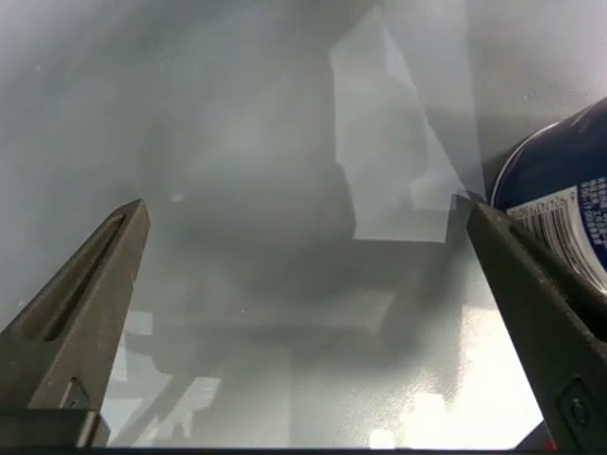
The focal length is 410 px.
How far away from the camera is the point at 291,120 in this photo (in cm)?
14.8

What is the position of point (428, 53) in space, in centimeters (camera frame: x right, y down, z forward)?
(4.4, -6.2, 14.9)

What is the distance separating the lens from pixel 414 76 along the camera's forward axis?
0.149 metres

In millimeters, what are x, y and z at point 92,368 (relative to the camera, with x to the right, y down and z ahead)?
(-46, 31, 87)

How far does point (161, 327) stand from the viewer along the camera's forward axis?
5.62 inches

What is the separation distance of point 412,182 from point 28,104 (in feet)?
0.480

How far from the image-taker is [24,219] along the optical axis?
5.80 inches

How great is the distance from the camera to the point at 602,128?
0.318 feet

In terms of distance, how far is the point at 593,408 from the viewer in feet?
0.254

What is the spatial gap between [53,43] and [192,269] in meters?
0.103

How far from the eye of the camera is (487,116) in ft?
0.483

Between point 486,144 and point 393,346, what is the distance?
0.252ft

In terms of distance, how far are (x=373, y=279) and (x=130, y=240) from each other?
0.080 metres

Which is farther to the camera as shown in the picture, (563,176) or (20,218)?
(20,218)

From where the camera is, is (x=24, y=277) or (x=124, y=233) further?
(x=24, y=277)

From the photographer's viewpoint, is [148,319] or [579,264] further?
[148,319]

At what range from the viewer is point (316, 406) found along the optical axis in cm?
14.0

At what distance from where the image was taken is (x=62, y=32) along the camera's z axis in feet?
0.503

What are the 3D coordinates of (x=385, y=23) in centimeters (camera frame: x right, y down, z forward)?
(2.9, -7.3, 15.0)

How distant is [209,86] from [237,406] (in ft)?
0.376

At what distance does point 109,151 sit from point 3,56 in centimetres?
5.9
